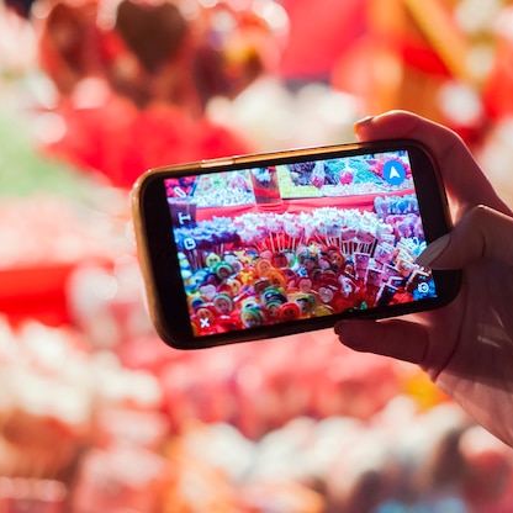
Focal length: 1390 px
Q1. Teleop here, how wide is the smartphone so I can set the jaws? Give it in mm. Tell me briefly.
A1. Looks like 82mm.

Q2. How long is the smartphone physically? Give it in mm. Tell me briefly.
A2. Somewhere around 143mm.

